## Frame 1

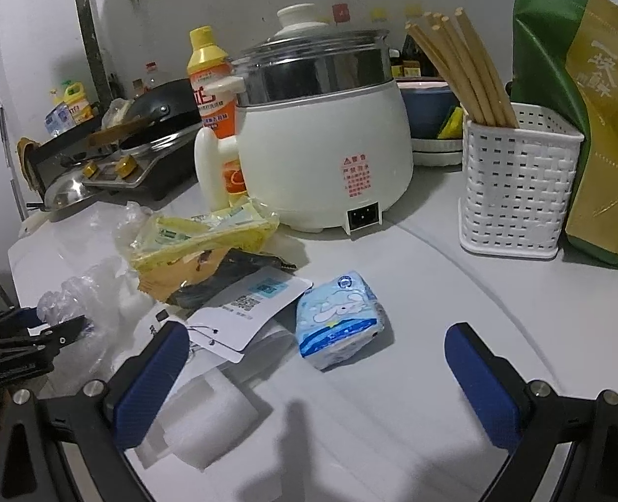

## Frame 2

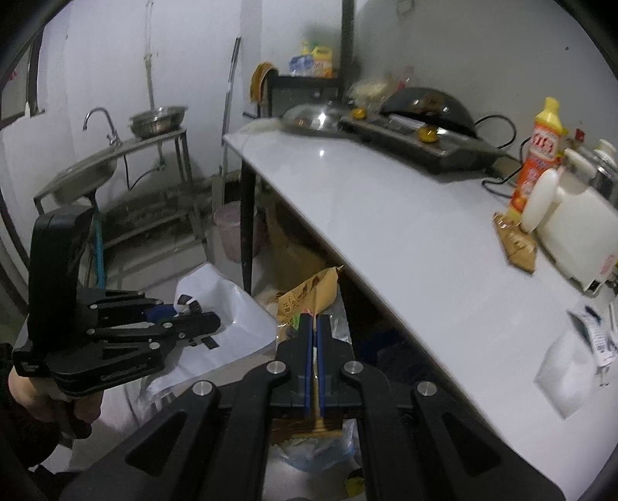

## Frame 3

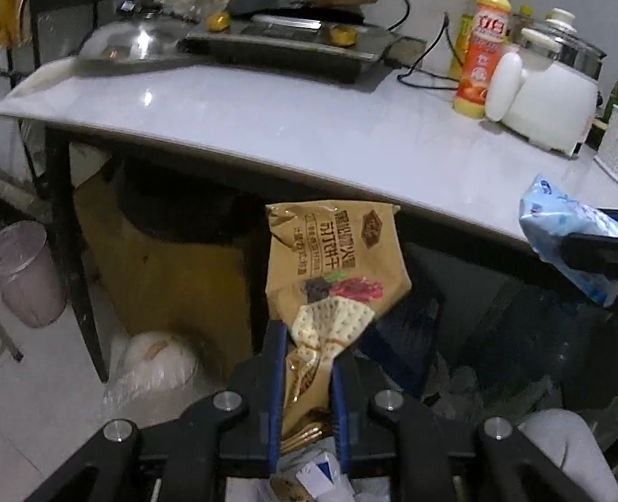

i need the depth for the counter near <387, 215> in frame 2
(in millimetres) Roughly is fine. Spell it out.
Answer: two hundred seventy-six millimetres
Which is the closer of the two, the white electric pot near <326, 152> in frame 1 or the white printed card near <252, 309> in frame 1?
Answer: the white printed card
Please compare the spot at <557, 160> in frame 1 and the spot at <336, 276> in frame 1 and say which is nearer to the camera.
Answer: the spot at <557, 160> in frame 1
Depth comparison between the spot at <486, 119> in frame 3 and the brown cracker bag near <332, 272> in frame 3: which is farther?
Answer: the spot at <486, 119> in frame 3
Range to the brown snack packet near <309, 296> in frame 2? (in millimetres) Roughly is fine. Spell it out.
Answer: one hundred forty-five millimetres
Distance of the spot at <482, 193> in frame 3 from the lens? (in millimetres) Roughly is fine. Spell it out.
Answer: two hundred ninety-four millimetres
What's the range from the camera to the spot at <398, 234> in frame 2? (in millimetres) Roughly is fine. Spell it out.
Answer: two hundred forty-five millimetres
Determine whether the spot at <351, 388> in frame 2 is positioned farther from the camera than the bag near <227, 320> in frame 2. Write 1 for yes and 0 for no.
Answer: 0
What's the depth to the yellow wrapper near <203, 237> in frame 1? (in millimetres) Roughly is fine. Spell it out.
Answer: two hundred ten millimetres
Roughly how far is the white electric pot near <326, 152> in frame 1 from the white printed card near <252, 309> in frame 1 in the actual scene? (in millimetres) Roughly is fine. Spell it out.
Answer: one hundred thirty-three millimetres
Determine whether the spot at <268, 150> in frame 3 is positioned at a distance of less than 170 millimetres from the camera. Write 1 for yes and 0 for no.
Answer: 0
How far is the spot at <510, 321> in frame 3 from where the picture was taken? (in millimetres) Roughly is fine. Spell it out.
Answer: seven hundred forty millimetres
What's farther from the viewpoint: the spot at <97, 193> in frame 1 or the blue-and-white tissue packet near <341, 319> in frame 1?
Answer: the spot at <97, 193> in frame 1
